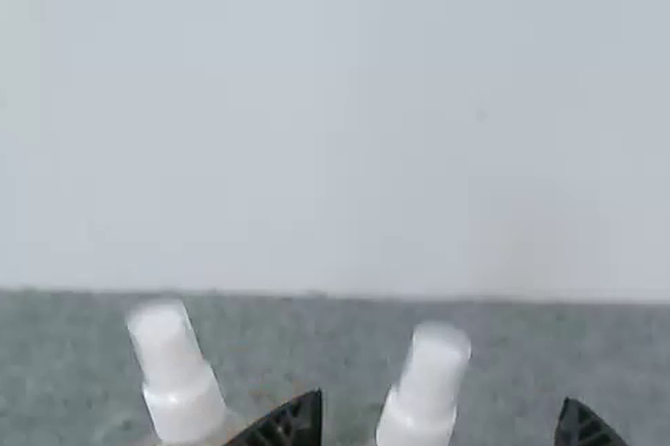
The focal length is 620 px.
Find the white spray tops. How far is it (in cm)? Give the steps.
Pixel: (426, 386)
Opposite edges: (390, 389), (456, 406)
Size in pixels = sqrt((456 - 390)**2 + (406 - 389)**2) = 68 px
Real size ~ 2.1 cm
Depth = focal length * real size / size in pixels = 620 * 2.1 / 68 = 19.1 cm
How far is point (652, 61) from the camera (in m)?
0.34
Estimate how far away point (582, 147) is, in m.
0.37
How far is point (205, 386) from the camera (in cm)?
19.8
